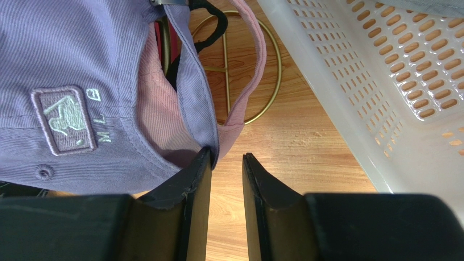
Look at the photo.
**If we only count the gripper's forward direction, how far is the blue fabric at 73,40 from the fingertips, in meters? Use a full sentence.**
In the gripper's forward direction, the gap from the tips to the blue fabric at 73,40 measures 0.011 meters.

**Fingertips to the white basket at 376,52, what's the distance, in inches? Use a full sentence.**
Distance from the claw tips to the white basket at 376,52 is estimated at 7.0 inches.

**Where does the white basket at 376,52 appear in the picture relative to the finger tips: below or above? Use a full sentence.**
The white basket at 376,52 appears above the finger tips in the picture.

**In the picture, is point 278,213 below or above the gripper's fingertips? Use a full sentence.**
Point 278,213 appears below the gripper's fingertips in the picture.

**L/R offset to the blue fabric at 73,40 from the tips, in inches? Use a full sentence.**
The side-to-side move that centers the gripper on the blue fabric at 73,40 is 2.6 inches to the left.

